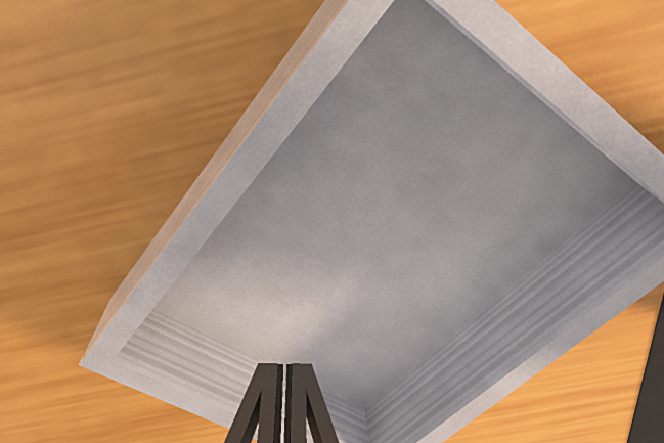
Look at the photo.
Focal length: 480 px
Need to know: does aligning with the tray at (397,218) require a leftward move of the jaws?
Answer:
No.
Find the left/right offset of pixel (241,164) relative to the tips of the gripper.
Answer:
Left 1.0 cm.
Tell me the horizontal and vertical moves to align the end effector with pixel (647,157).
Answer:
Right 8.8 cm, up 4.6 cm.
Forward gap along the gripper's pointing direction between gripper tips and the tray?
Answer:
About 4.9 cm.
Pixel (616,167) is on the left or the right of the end effector?
Answer:
Right.
How far vertically does the tray sit from the gripper's forward line, in the gripper's own frame?
Answer:
Up 1.3 cm.
